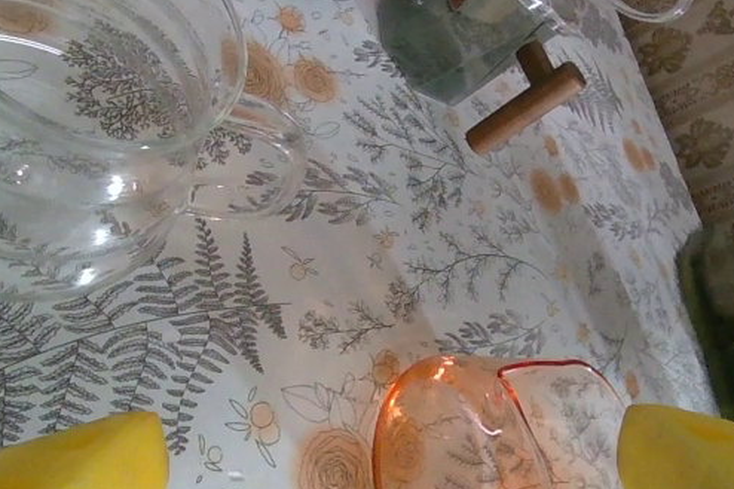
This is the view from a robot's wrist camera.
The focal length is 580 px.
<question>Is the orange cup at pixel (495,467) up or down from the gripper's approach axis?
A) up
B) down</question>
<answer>B)</answer>
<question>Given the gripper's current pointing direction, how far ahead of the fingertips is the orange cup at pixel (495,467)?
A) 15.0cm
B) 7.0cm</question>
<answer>A)</answer>
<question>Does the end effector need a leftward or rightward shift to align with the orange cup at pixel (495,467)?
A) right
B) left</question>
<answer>A)</answer>
